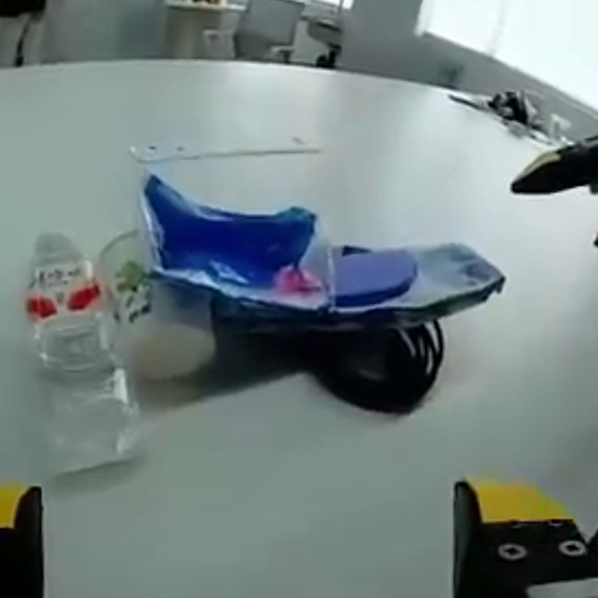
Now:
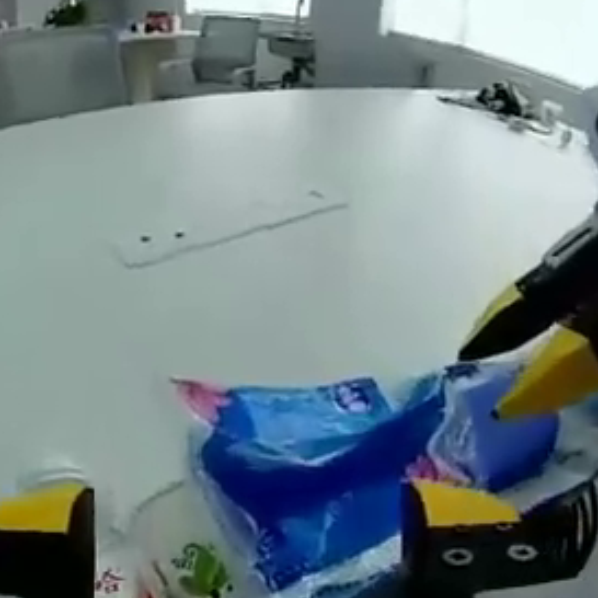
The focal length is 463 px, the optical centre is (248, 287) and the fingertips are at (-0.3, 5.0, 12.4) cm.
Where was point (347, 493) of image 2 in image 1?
[230, 257]
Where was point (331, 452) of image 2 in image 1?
[223, 217]
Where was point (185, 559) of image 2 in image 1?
[122, 272]
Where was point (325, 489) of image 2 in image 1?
[215, 245]
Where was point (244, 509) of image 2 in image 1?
[161, 227]
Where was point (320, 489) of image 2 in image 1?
[211, 243]
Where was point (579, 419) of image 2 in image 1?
[429, 279]
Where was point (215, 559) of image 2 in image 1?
[141, 270]
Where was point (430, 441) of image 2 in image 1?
[301, 259]
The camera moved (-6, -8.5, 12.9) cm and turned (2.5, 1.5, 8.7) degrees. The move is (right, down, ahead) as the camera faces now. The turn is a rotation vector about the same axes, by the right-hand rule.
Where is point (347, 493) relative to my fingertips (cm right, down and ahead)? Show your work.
Same point in image 1: (230, 257)
Lens distortion: too large to triangulate
Depth ~ 16.4 cm
Right of the camera ~ 3.8 cm
Down from the camera ~ 8.0 cm
From the fingertips = (right, down, depth) - fingertips = (3.8, 8.0, 16.4) - (-0.3, 5.0, 12.4) = (4.1, 3.0, 4.0) cm
Between the fingers? no
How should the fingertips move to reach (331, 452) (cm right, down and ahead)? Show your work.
Same point in image 1: (223, 217)
Lens distortion: small
Corrected for the turn = (223, 217) rotated by (-2.5, -1.5, -8.7) degrees = (202, 243)
Disparity in y = 243 - 452 = -209 px
Pixels from centre = 243 - 287 = -44 px
Depth = (focal length * move down - pixels from centre * move ahead) / disparity = (463 * (-8.5) - (-44) * 12.9) / (-209) = (-3935.5 - (-567.6)) / (-209) = -3367.9 / (-209) = 16.1 cm
Right of the camera ~ 3.1 cm
Down from the camera ~ 6.1 cm
From the fingertips = (right, down, depth) - fingertips = (3.1, 6.1, 16.1) - (-0.3, 5.0, 12.4) = (3.4, 1.1, 3.7) cm
Between the fingers? no
